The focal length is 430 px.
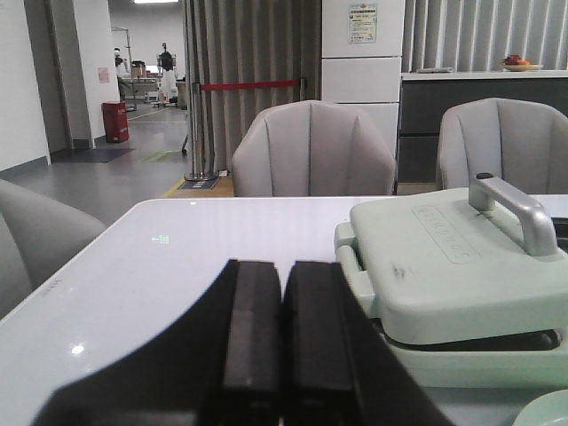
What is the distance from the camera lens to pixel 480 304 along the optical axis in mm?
330

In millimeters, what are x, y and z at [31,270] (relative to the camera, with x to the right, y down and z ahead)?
(-406, 123, 704)

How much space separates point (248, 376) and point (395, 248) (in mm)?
366

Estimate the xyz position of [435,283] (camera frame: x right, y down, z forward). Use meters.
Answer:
(0.122, 0.073, 0.355)

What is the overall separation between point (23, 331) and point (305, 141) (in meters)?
1.01

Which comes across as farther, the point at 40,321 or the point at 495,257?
the point at 40,321

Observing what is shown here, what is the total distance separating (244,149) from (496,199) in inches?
36.96

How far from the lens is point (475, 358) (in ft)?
1.11

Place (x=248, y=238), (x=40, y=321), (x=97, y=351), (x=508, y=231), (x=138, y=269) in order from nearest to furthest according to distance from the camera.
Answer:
(x=508, y=231) → (x=97, y=351) → (x=40, y=321) → (x=138, y=269) → (x=248, y=238)

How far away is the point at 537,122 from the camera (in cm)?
134.6

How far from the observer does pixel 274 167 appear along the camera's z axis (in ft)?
4.46

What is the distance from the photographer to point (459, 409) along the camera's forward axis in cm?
36.3

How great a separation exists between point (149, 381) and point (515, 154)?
1499 mm

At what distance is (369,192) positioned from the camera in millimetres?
1313

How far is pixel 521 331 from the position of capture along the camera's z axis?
331 millimetres

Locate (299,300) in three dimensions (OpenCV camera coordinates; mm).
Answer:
(3, 23, 94)

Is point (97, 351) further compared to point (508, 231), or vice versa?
point (97, 351)

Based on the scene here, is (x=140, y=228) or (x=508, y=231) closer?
(x=508, y=231)

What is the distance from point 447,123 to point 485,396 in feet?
3.62

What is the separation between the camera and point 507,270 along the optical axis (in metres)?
0.35

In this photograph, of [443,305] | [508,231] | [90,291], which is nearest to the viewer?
[443,305]

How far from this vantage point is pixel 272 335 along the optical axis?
0.09 m

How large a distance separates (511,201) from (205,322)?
372 mm
